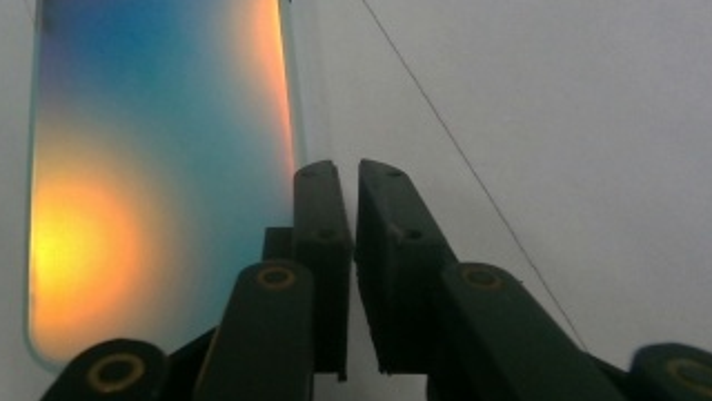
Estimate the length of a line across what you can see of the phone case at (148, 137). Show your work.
True span: about 7.8 cm
Opposite edges: (34, 134), (297, 142)
Span in pixels = sqrt((297 - 34)^2 + (142 - 134)^2) = 263 px
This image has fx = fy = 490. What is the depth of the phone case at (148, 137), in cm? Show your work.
Depth = focal length * true span / span in pixels = 490 * 7.8 / 263 = 14.5 cm
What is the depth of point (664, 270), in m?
0.11
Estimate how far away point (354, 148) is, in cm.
12.9
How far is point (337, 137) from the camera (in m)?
0.13
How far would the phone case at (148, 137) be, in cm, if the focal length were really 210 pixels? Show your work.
Depth = focal length * true span / span in pixels = 210 * 7.8 / 263 = 6.2 cm
